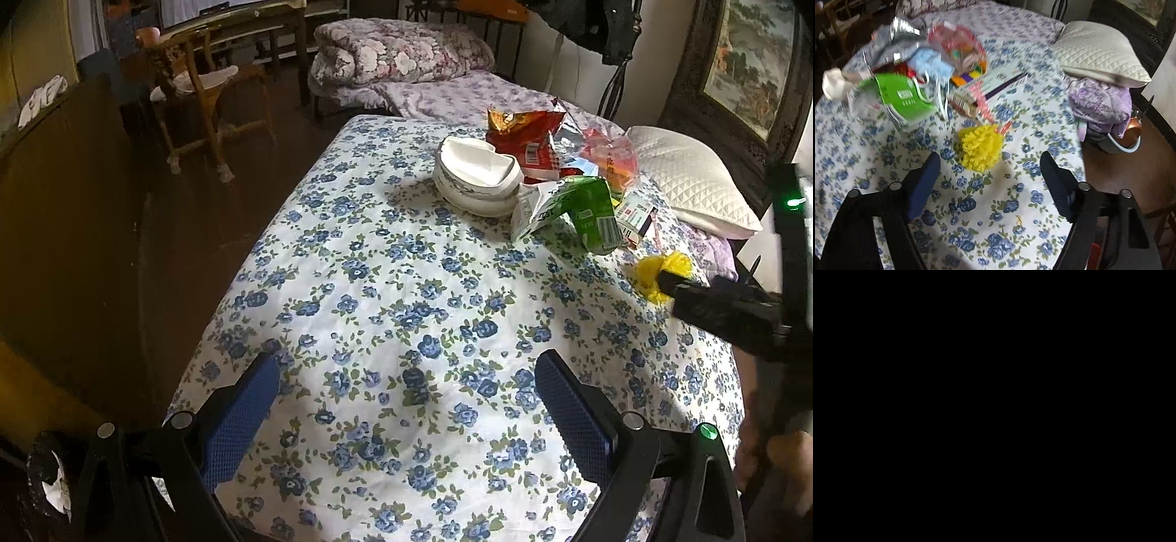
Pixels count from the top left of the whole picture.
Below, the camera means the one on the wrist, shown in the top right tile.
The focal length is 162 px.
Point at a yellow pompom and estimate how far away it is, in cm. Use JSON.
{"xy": [980, 147], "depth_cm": 13.2}
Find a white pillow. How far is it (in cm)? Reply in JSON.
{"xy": [1099, 54], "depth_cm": 38.1}
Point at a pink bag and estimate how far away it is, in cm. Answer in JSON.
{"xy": [958, 46], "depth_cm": 18.1}
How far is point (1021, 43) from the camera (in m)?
0.332
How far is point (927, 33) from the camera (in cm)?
17.8
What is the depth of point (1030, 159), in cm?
17.1
